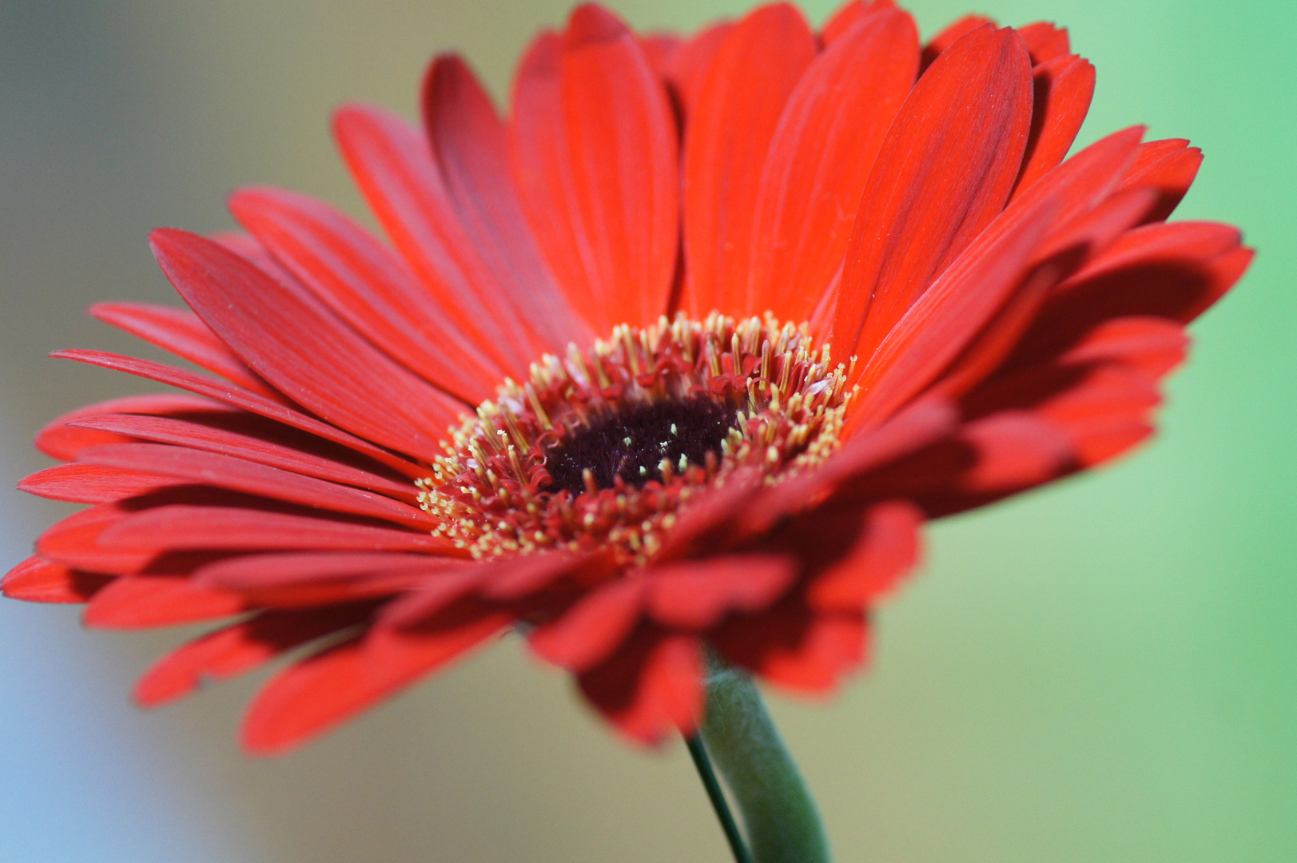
The range from the camera to the shadowed petal at pixel x=935, y=183 is 103 mm.
The camera's distance to the red petal at pixel x=240, y=403 comes out to 103 mm.
The real-world width of the green flower stem at pixel x=759, y=773 is close to 6 mm.
The camera's distance to the green flower stem at pixel x=759, y=773 comes out to 95 mm.
The width across the shadowed petal at pixel x=935, y=183 works out to 9 mm.
